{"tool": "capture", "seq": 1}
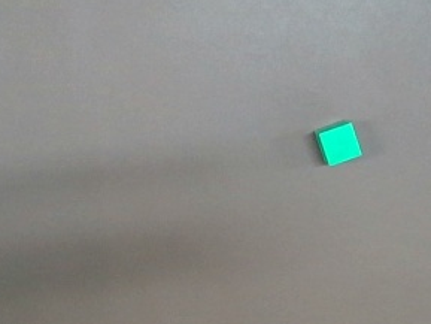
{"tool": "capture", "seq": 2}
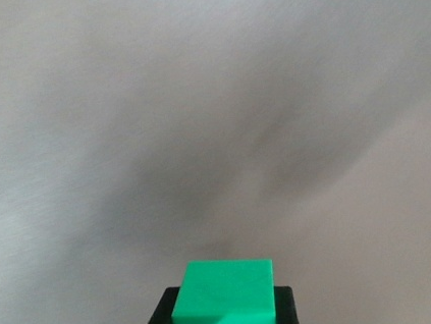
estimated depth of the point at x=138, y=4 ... 186 millimetres
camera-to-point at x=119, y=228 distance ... 227 millimetres
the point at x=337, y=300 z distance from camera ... 248 millimetres
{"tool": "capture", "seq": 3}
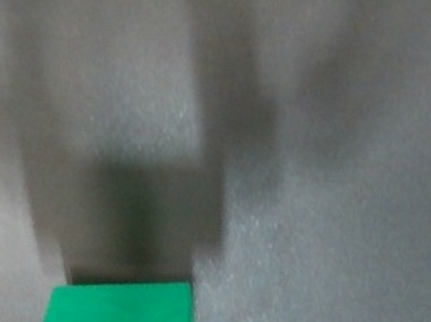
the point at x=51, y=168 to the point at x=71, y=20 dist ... 38 millimetres
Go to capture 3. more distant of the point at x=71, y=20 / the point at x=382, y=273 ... The point at x=382, y=273
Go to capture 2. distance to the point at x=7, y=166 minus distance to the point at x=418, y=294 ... -35 millimetres
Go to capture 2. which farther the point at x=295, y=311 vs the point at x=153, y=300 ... The point at x=153, y=300
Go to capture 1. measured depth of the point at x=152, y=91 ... 611 millimetres
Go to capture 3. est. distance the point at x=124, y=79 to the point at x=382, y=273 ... 86 millimetres
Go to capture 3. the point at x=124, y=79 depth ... 152 millimetres
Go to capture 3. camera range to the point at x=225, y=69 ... 152 millimetres
